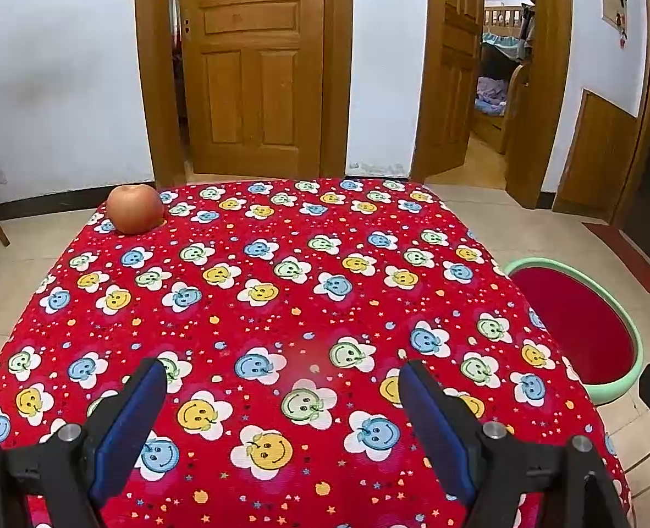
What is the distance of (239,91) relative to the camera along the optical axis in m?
1.625

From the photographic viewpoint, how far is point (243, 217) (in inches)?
16.91

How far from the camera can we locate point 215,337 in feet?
0.875

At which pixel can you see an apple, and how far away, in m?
(136, 208), 0.369 m

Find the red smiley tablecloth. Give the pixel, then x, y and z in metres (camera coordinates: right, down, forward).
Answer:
(290,292), at (-0.033, 0.027, 0.316)

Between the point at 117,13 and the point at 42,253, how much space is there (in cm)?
122.4

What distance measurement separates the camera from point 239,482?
0.559 ft

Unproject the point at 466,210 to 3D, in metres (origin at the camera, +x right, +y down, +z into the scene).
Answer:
(0.805, -0.301, 1.781)

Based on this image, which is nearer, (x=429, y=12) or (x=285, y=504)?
(x=285, y=504)

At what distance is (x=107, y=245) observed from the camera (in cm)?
36.0

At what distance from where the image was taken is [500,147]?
286.5cm

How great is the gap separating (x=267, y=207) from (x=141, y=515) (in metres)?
0.391

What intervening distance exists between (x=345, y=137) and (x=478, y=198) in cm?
95.1

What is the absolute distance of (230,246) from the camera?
37.4cm

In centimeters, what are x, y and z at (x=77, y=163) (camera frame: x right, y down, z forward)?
(-131.5, -56.4, 141.0)

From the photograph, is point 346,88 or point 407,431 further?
point 346,88

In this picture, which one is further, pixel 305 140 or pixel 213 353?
pixel 305 140

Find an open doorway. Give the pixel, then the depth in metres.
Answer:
[499, 72], 3.077 metres

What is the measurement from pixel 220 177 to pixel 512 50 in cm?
326.7

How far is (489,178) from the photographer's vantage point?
2.267 metres
